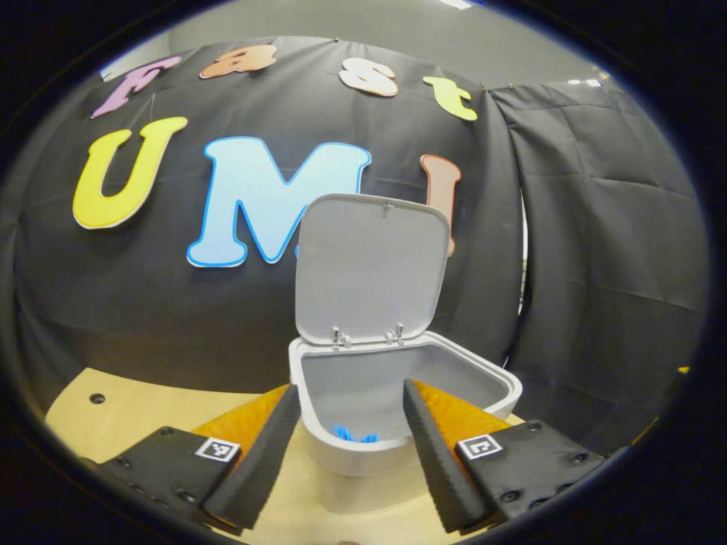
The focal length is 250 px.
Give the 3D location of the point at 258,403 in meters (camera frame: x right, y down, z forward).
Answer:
(-0.056, 0.081, 0.105)

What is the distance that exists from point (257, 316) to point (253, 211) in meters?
0.26

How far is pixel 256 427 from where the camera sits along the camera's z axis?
8.0 centimetres

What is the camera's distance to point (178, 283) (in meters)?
0.41

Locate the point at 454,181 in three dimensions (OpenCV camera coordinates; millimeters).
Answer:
(285, -321, 665)

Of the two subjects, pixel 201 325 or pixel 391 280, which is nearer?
pixel 391 280

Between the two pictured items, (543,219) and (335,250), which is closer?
(335,250)

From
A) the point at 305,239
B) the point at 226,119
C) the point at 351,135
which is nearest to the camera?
the point at 305,239

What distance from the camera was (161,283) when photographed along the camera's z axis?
0.39 meters

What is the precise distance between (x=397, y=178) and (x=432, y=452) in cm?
65.5

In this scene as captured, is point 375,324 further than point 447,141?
No

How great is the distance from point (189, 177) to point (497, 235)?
879 mm

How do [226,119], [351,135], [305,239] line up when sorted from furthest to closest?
1. [351,135]
2. [226,119]
3. [305,239]

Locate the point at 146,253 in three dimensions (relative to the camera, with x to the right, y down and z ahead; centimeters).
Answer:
(-46.9, -5.2, 36.7)

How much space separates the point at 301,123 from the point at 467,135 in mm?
610

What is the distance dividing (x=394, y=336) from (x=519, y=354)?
61.1 centimetres

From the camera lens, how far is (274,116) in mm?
448

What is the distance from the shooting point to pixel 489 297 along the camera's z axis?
69.6cm

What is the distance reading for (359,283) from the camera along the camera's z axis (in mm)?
307

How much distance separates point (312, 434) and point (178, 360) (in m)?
0.53

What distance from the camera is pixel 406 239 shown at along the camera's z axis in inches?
12.45

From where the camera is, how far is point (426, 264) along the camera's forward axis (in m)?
0.34

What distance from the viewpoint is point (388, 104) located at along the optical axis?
0.59m
